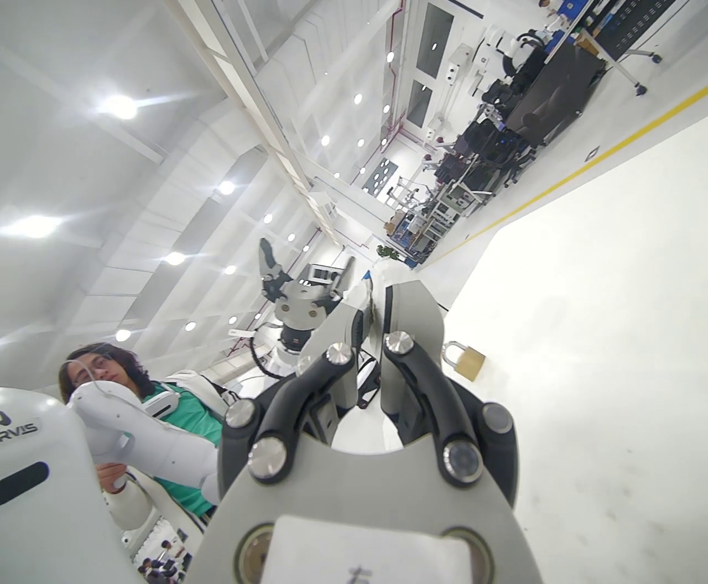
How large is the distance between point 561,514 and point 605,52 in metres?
2.900

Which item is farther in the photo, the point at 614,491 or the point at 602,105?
the point at 602,105

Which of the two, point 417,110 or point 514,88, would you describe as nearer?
point 514,88

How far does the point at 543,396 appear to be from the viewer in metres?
0.248

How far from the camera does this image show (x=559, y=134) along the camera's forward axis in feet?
10.847

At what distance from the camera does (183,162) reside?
291.4cm

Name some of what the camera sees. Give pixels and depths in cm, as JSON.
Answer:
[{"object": "padlock", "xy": [463, 360], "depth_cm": 39.5}]

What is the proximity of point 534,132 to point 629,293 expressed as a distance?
13.940 ft

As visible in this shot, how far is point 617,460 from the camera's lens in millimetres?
155

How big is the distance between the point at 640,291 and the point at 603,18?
2.660 metres

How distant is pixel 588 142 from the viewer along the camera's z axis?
2261 mm

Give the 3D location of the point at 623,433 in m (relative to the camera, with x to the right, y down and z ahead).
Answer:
(0.179, 0.108, 0.162)

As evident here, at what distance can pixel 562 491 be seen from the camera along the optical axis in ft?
0.573

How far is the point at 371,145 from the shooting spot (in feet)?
21.527

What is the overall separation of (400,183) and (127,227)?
5347mm

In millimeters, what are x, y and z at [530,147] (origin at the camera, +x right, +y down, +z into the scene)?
(2639, -1958, 3979)

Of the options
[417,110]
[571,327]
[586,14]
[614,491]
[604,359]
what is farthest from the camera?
[417,110]

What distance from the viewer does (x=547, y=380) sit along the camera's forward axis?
0.256 m
